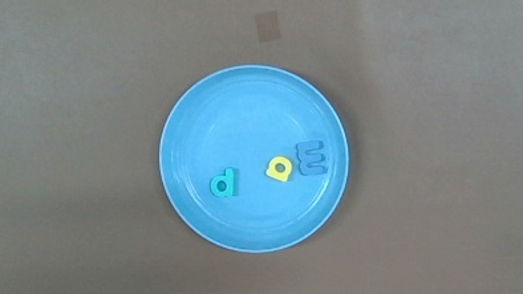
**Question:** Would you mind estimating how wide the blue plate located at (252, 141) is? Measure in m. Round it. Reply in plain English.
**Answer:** The physical width of the blue plate located at (252, 141) comes out to 0.20 meters.

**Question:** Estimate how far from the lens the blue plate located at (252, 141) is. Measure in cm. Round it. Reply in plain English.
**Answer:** Relative to the camera, the blue plate located at (252, 141) sits at a depth of 56 centimeters.

